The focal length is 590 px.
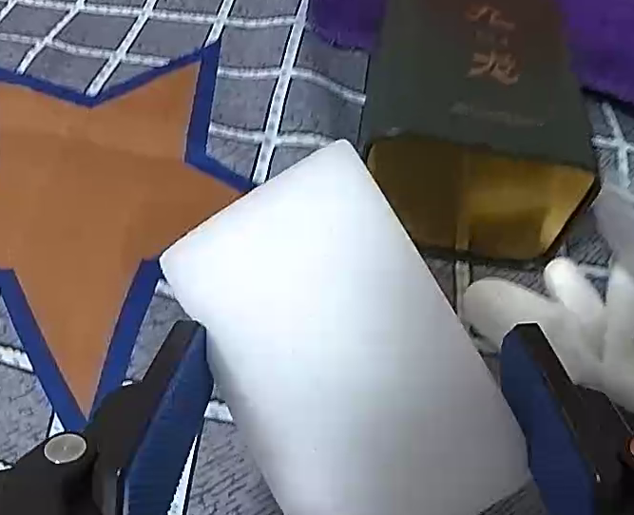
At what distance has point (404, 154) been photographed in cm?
17.7

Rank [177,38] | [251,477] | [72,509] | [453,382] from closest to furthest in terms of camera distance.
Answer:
[72,509]
[453,382]
[251,477]
[177,38]

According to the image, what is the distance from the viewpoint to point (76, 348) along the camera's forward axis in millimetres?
185

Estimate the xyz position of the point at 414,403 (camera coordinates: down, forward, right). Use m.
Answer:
(0.028, 0.108, 0.018)

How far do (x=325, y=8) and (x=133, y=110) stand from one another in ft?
0.346

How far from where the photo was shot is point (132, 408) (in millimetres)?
88

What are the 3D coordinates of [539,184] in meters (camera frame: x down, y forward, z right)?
(-0.023, 0.178, 0.072)

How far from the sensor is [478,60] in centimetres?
19.0

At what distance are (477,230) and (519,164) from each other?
0.126ft

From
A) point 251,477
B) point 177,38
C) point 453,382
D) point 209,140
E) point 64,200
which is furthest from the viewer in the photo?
point 177,38

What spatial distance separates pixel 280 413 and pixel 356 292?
0.028 metres

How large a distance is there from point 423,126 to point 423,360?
8.7 centimetres

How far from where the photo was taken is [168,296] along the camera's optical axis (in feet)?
0.651

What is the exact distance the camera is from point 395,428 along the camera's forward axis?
4.22 inches

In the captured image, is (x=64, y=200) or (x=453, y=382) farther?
(x=64, y=200)

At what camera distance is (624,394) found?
16.8 centimetres

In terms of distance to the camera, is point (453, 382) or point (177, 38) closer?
point (453, 382)

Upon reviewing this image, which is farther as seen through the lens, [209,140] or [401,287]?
[209,140]

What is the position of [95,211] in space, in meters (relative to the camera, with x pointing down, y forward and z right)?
(-0.016, 0.214, -0.085)

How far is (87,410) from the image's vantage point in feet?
0.574

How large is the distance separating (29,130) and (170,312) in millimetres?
110

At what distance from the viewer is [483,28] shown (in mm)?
201

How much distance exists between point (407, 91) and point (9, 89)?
0.187m
